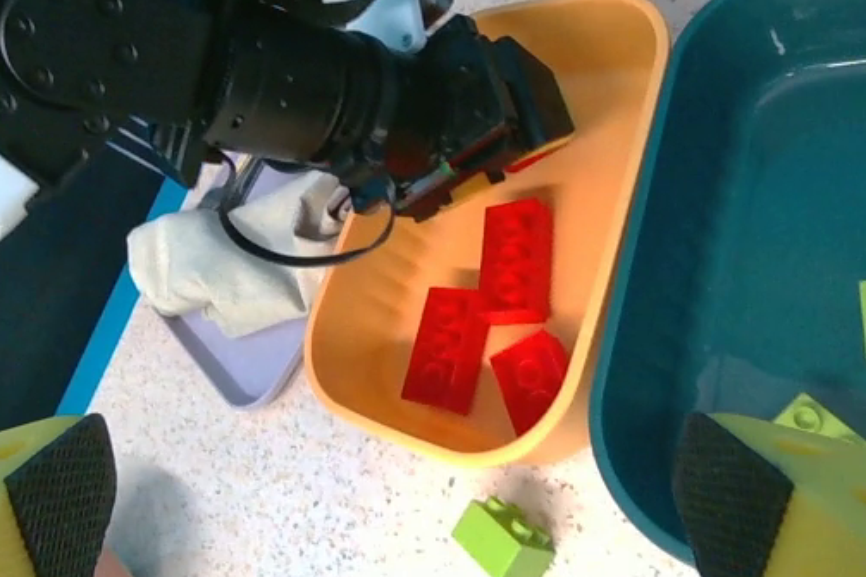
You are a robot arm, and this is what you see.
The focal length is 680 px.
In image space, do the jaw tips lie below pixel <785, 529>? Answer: no
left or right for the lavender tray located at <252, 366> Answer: left
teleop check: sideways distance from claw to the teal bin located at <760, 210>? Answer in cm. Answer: 17.1 cm to the right
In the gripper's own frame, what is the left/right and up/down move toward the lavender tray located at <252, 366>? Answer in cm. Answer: 9.7 cm to the left; 24.8 cm down
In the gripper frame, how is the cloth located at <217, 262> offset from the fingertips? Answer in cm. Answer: 12.4 cm to the left; 18.7 cm down; 35.2 cm forward
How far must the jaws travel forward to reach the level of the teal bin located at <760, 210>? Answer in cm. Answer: 20.7 cm
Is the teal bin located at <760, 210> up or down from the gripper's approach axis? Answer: down
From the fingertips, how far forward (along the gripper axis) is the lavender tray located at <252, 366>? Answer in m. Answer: 0.312 m
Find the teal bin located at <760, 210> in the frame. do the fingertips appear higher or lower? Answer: lower
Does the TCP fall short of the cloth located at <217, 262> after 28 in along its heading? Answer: no
